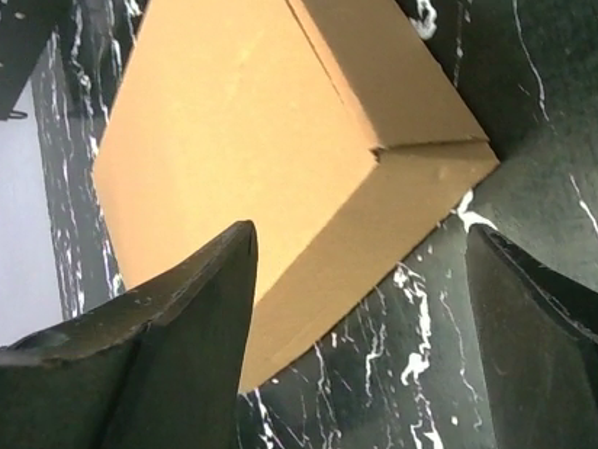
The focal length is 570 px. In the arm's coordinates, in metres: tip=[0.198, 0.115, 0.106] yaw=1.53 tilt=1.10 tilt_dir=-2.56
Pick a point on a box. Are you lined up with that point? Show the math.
Box: at (285, 102)
Spot straight below the gripper: (554, 204)
Offset right in the image: about -0.080 m
Offset up in the image: about 0.040 m
Image right, in the arm's axes = (cos(yaw), sin(yaw)) = (cos(1.53), sin(1.53)) = (0.041, 0.999)
Image up, in the arm's axes = (-sin(yaw), cos(yaw)) = (-0.999, 0.041)
Move = offset right * image right + offset up * image up = -0.080 * (0.041, 0.999) + 0.040 * (-0.999, 0.041) = (-0.043, -0.078) m
New position = tip + move = (0.198, 0.115) + (-0.043, -0.078) = (0.155, 0.037) m
Distance to move = sqrt((-0.043)^2 + (-0.078)^2) = 0.089 m
Lined up (within 0.02 m)? 0.089 >= 0.02, so no
